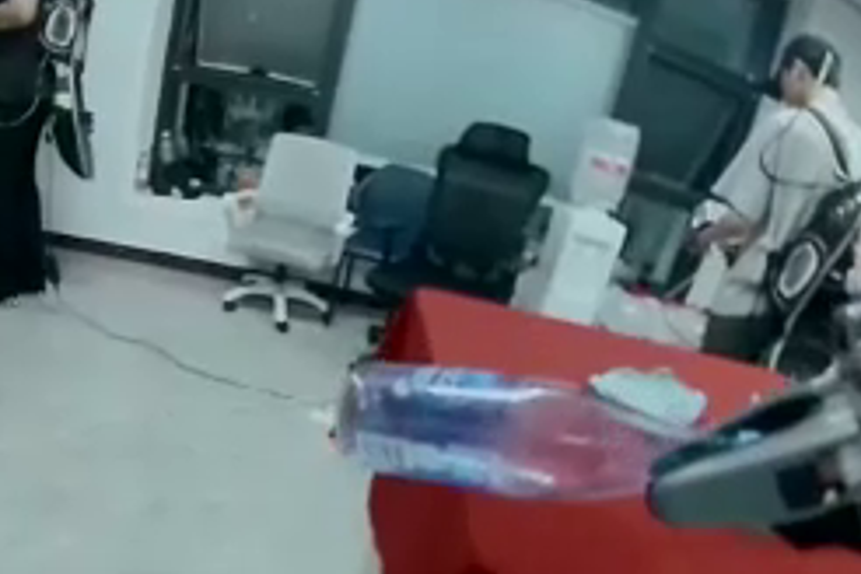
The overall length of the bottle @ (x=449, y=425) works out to 7 inches.
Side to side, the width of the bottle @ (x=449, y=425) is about 2 inches.
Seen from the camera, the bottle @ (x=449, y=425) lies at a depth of 11 inches.
